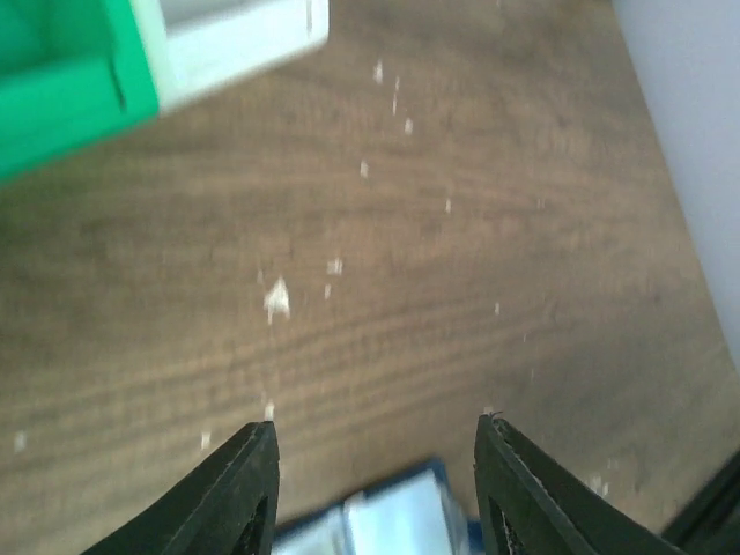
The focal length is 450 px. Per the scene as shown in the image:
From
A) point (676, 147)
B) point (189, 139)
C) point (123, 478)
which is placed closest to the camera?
point (123, 478)

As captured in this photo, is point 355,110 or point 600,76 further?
point 600,76

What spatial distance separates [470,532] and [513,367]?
0.405ft

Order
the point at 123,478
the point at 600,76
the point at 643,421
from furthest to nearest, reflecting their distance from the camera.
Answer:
the point at 600,76
the point at 643,421
the point at 123,478

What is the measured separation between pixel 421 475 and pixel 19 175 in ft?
0.810

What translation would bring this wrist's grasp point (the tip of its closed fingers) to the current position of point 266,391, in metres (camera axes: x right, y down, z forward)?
(-0.055, 0.021, 0.134)

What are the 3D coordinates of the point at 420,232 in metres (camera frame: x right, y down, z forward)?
(0.032, -0.034, 0.318)

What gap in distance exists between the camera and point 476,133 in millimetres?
386

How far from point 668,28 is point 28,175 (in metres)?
0.805

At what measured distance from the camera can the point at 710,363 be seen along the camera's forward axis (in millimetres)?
546

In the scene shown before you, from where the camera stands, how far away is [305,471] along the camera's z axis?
230 millimetres

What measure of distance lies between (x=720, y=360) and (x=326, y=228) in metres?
0.564

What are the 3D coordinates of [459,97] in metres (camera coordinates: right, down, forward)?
(0.072, -0.157, 0.385)

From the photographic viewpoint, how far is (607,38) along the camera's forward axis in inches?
24.16

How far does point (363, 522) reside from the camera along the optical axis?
23.1 centimetres

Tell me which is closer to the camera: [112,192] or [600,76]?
[112,192]

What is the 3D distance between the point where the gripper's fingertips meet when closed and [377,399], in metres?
0.174

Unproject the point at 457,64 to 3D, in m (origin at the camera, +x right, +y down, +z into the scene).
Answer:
(0.073, -0.191, 0.396)

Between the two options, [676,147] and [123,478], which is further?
[676,147]

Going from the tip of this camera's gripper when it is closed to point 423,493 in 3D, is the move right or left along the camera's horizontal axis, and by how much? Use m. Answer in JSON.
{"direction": "right", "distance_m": 0.027}

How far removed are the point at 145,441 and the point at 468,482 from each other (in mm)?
195

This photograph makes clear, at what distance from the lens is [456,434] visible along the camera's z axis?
0.293 m

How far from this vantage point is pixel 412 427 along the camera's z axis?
0.274m

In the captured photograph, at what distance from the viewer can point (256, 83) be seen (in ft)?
0.889

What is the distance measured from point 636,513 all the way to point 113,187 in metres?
0.461

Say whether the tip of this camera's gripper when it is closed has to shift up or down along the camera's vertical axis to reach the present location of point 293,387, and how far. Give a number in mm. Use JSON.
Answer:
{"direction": "down", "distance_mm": 21}

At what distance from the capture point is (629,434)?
408 mm
